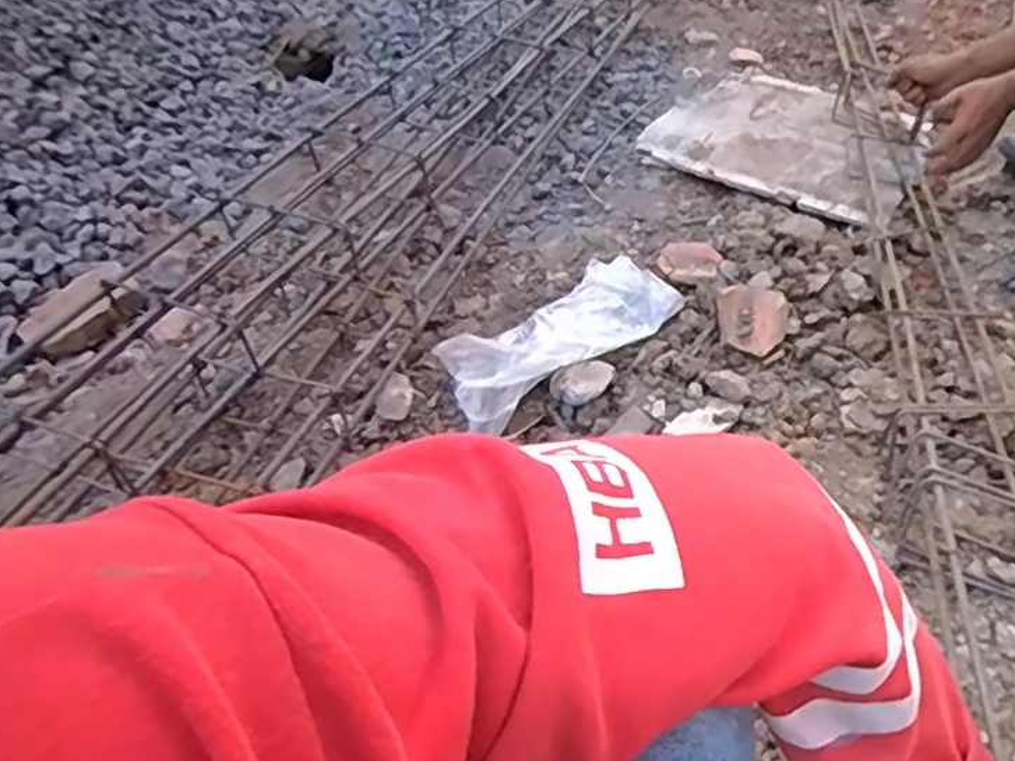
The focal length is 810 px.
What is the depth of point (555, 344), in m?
1.06
